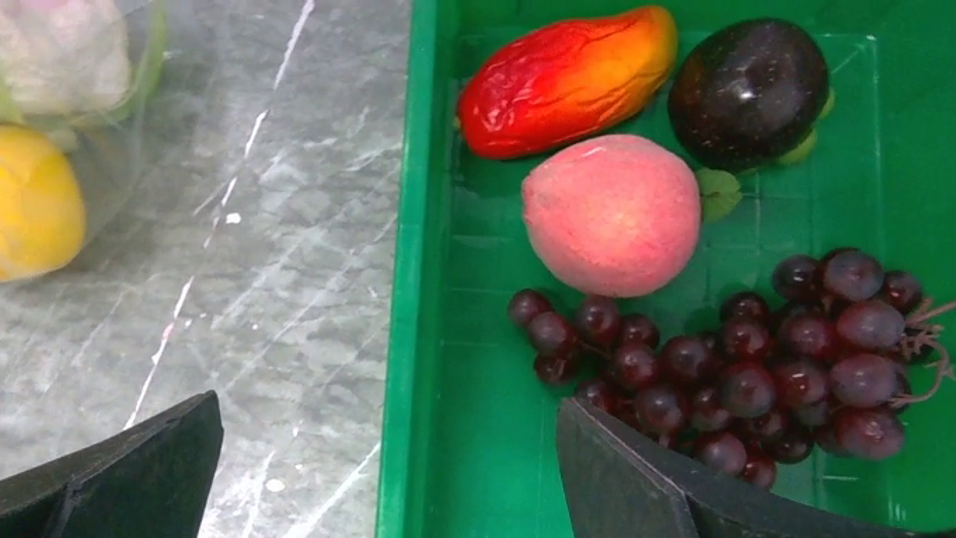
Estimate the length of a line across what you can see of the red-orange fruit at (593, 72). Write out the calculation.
Actual size: about 10.8 cm
Opposite edges: (458, 117), (676, 45)
Size in the image = sqrt((676 - 458)^2 + (117 - 45)^2) = 230 px
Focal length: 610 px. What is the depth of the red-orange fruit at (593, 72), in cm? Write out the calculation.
Distance = focal length * actual size / size in the image = 610 * 10.8 / 230 = 28.6 cm
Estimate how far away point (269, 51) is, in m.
0.337
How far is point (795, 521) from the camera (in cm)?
7.0
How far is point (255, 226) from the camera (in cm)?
32.4
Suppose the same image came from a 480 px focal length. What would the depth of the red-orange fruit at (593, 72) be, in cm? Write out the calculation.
Distance = focal length * actual size / size in the image = 480 * 10.8 / 230 = 22.5 cm
